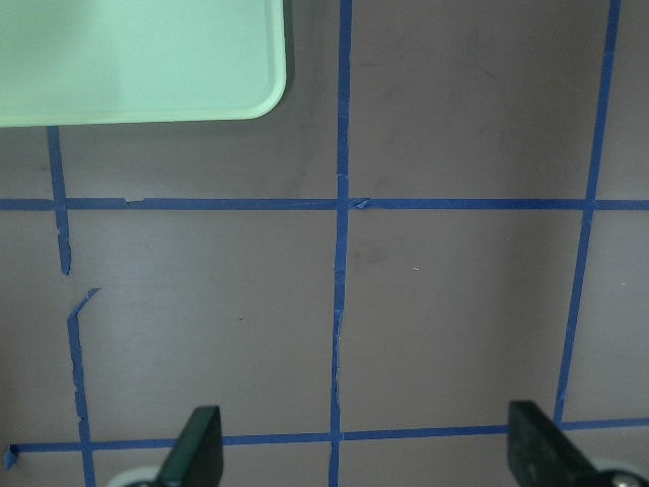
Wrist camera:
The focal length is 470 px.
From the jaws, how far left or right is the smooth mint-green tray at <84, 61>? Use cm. 20.7 centimeters to the left.
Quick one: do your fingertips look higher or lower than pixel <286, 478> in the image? Higher.
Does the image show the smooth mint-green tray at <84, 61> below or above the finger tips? Above.
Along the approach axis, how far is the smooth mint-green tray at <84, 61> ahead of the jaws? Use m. 0.233 meters.
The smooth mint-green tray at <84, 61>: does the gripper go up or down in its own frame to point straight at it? Up.
